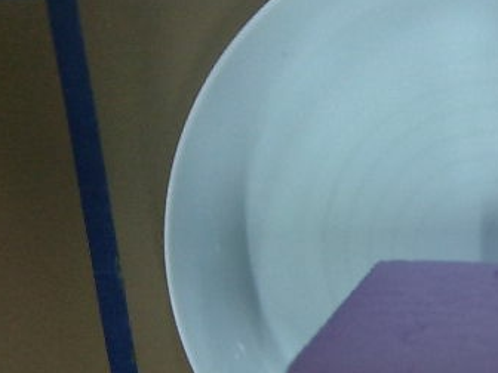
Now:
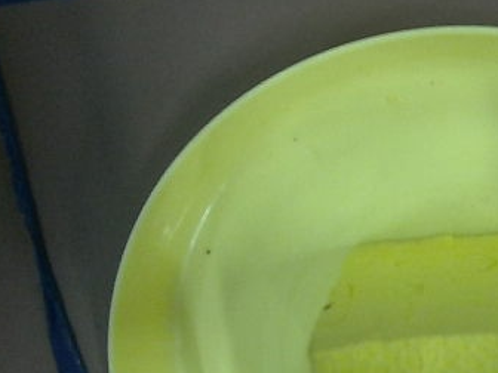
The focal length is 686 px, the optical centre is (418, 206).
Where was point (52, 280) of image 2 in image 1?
out of view
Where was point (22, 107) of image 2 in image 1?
out of view
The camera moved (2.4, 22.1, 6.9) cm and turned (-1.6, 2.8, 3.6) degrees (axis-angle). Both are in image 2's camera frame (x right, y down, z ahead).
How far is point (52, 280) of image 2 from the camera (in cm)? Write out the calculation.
Same point in image 1: out of view, so can't triangulate
Depth by eye ≈ 20.6 cm
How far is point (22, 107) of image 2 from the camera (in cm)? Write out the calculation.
Same point in image 1: out of view, so can't triangulate
Depth by eye ≈ 19.3 cm
